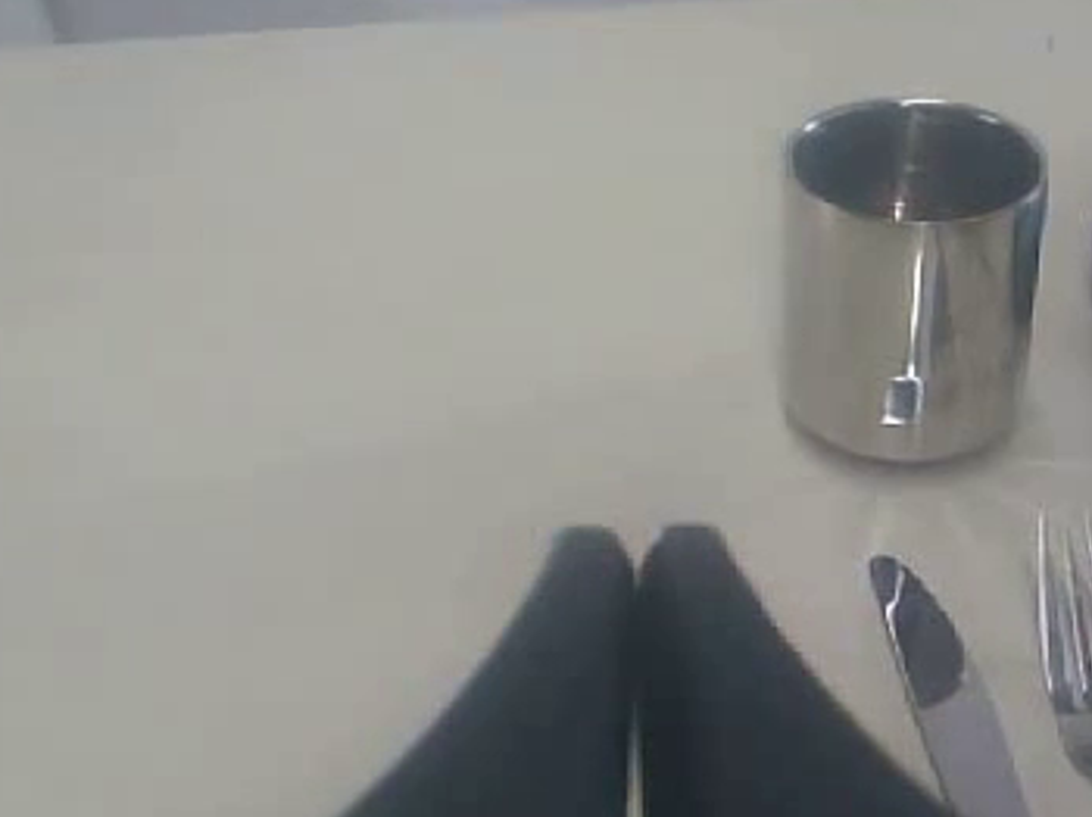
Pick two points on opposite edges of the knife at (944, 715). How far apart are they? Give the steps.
True size ≈ 1.8 cm
Edges: (915, 726), (988, 699)
Size in pixels = √((988 - 915)² + (726 - 699)²) = 78 px
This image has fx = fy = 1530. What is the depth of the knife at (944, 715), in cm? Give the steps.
Depth = focal length × true size / size in pixels = 1530 × 1.8 / 78 = 35.3 cm
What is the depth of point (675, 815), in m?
0.07
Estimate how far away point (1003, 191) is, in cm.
39.6
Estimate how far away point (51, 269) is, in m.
0.53
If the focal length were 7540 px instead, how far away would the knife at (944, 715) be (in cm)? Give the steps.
Depth = focal length × true size / size in pixels = 7540 × 1.8 / 78 = 174.0 cm
